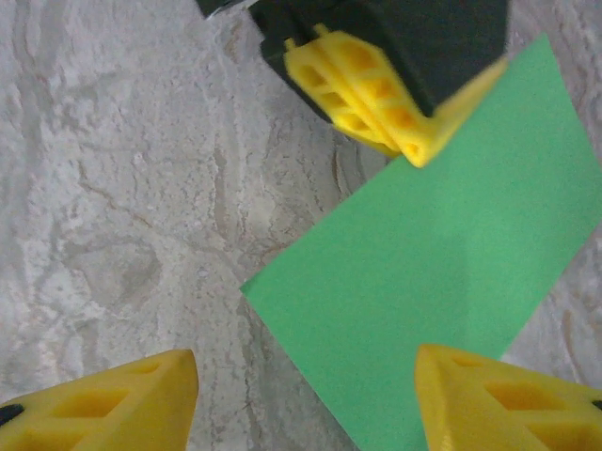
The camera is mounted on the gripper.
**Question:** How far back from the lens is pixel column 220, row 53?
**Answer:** It's 203 mm away.

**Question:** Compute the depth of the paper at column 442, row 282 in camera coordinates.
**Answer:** 142 mm or so.

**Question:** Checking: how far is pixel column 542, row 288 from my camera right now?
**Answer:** It's roughly 168 mm from the lens.

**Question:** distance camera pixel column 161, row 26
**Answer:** Maybe 205 mm.

